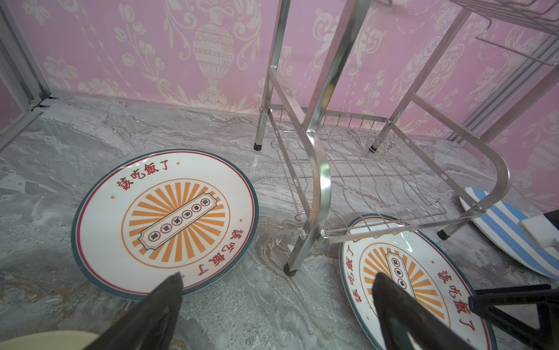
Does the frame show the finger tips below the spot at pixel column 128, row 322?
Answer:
no
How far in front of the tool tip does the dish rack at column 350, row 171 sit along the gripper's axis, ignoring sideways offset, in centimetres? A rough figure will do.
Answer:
32 cm
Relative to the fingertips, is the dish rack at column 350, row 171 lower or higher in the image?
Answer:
higher
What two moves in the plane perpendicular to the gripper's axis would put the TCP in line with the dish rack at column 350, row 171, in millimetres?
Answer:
160 mm to the right / 105 mm down
